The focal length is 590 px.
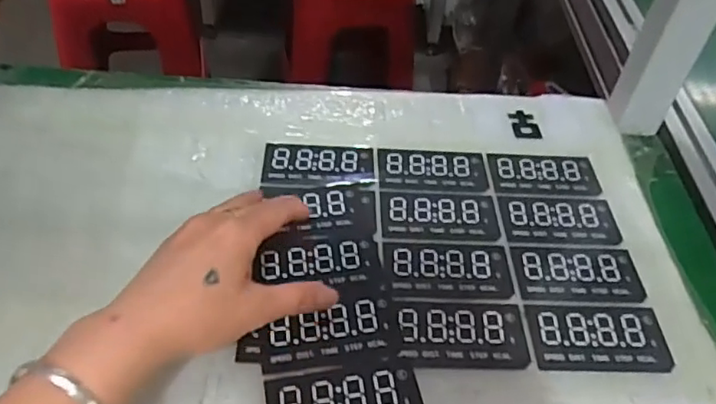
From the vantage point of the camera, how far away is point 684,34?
0.490 m

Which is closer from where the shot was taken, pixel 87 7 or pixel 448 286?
pixel 448 286

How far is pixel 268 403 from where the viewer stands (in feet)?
1.146

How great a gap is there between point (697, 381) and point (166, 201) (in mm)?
389

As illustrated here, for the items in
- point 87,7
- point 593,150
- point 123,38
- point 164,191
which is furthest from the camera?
point 123,38

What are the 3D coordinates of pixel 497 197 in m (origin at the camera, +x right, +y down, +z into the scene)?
(0.114, -0.003, 0.484)

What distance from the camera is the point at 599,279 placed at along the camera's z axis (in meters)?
0.431

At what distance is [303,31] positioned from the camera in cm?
145.3

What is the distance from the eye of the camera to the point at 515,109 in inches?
22.40

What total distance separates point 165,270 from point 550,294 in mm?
262

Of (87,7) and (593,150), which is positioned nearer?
(593,150)

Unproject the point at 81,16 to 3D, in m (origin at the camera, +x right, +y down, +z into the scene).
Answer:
(-0.651, -0.436, 1.397)

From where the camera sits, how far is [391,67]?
59.64 inches

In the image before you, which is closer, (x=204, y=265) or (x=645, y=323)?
(x=204, y=265)

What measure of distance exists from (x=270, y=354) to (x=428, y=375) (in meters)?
0.099

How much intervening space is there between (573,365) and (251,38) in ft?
6.791

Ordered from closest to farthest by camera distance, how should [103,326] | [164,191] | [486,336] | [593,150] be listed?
[103,326], [486,336], [164,191], [593,150]

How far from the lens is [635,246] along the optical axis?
1.495 feet

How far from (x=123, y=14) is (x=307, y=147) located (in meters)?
1.095

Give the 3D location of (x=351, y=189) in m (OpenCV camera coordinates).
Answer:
(-0.005, -0.010, 0.478)

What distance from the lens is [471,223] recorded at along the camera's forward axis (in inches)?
18.18

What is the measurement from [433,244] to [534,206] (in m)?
0.096

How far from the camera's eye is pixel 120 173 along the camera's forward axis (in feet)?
1.540
